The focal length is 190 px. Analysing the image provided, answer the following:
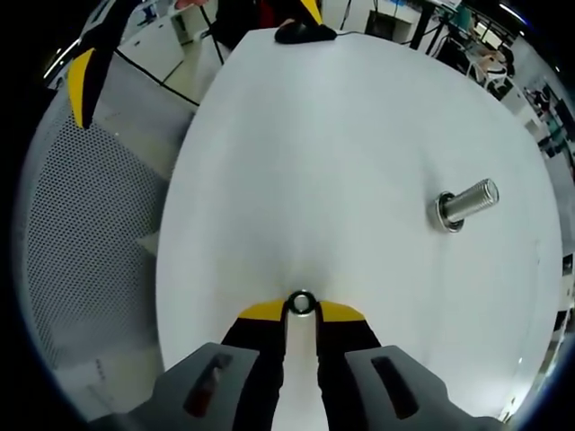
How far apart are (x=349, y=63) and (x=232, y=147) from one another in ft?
0.69

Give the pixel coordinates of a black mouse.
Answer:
[305, 34]

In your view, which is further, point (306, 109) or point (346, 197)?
point (306, 109)

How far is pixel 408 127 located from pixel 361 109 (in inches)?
2.15

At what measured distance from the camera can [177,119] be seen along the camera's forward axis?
16.2cm

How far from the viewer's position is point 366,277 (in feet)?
0.41

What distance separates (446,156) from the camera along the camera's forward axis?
0.15 meters

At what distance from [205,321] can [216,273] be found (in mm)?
39

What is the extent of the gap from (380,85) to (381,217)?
0.18 metres

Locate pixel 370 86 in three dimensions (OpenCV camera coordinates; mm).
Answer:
(93, -162, 177)

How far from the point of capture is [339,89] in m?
0.17

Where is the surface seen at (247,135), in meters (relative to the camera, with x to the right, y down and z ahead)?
(-0.042, -0.076, 0.157)

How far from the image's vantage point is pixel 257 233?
0.438 feet

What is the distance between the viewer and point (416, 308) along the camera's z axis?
115 millimetres

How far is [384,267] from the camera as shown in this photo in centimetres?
12.5

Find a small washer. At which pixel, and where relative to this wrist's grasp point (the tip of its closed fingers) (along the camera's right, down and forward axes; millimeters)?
(303,303), offset (2, -6, -7)

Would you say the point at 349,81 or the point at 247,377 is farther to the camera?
the point at 349,81

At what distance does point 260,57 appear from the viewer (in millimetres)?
198

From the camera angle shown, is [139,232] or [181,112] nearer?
[139,232]

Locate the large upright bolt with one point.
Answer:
(463, 205)
